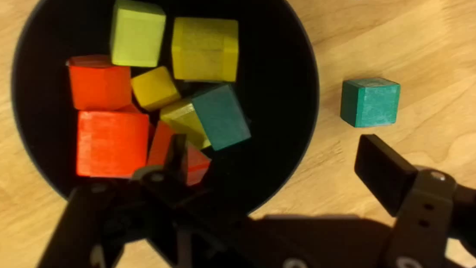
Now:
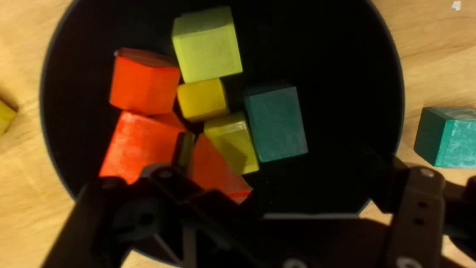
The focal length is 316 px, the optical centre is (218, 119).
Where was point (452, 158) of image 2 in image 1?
[367, 119]
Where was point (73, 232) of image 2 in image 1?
on the gripper
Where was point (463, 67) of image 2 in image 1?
[369, 45]
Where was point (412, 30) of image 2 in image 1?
[326, 17]
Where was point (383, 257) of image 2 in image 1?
on the gripper
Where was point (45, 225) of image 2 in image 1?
[20, 226]
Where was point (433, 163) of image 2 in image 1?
[354, 125]
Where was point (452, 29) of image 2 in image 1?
[356, 15]
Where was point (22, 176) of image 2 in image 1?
out of view
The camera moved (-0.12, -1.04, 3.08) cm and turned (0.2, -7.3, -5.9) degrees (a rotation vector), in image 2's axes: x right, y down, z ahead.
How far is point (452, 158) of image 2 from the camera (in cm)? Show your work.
Match in image 1: (367, 119)
Lens distortion: small
With the camera's turn undone = (367, 119) rotated by (-0.2, 7.3, 5.9) degrees = (419, 139)
Disparity in x = 419 − 452 = -33 px
Pixels from centre = 419 − 218 = 201 px
Depth = (focal length × move right − pixels from centre × move ahead) / disparity = (316 × (-0.12) − 201 × 3.08) / (-33) = (-37.92 − 619.08) / (-33) = -657 / (-33) = 19.9 cm
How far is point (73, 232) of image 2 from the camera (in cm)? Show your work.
Match in image 1: it moves with the camera, so can't triangulate
Estimated depth ≈ 8.6 cm
